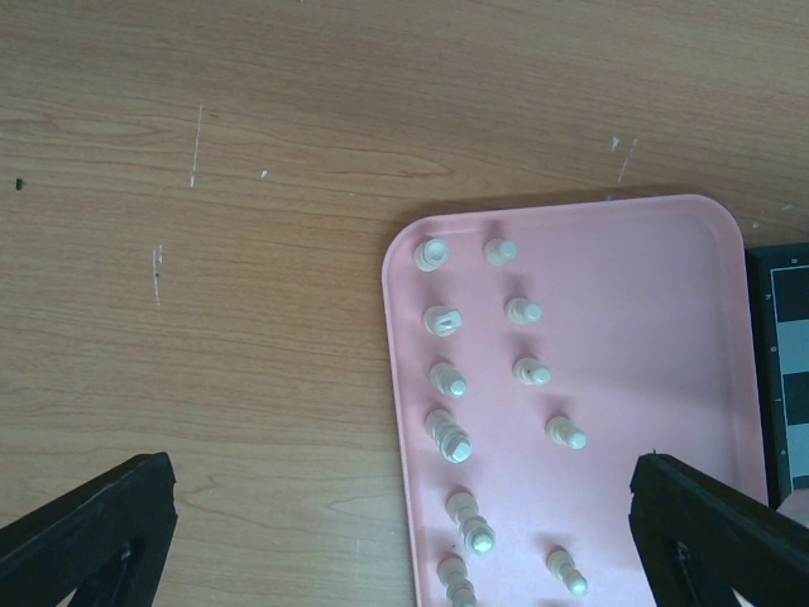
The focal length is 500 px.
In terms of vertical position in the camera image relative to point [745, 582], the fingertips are further up.
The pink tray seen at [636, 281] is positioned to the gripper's right.
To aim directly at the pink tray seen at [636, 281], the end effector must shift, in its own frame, down.
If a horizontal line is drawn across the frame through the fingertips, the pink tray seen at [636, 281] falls above it.
